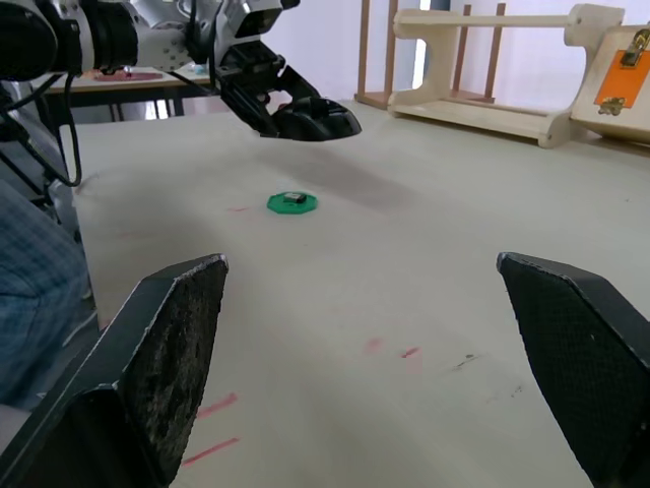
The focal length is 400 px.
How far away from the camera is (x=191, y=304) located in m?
0.078

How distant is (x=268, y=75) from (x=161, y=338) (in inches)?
14.75

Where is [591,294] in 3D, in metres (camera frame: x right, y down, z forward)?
(0.048, 0.010, 0.070)

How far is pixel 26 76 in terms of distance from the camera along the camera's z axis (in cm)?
30.9

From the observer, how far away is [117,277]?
275 mm

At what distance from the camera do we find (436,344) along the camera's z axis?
0.714 ft

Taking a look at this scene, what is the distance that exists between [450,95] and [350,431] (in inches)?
31.60

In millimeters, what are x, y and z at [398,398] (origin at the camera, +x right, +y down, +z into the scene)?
(35, 73, 185)

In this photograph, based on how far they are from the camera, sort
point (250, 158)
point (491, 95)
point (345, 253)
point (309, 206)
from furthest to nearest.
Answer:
1. point (491, 95)
2. point (250, 158)
3. point (309, 206)
4. point (345, 253)

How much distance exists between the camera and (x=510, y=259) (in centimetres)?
9.7

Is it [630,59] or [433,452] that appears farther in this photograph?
[630,59]

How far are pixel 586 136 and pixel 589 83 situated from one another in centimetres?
11.3

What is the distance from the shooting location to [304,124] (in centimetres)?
37.6

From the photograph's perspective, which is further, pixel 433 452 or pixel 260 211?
pixel 260 211

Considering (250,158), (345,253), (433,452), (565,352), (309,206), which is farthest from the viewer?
(250,158)

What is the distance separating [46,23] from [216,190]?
0.192m

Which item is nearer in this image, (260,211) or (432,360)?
(432,360)

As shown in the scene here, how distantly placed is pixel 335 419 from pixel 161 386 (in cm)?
12.6

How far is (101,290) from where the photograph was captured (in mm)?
260

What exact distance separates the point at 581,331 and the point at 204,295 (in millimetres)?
73

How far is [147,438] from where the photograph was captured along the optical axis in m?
0.060

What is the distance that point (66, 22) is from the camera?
0.323 meters

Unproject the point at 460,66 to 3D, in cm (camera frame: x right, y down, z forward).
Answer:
(30.3, -38.6, 87.4)
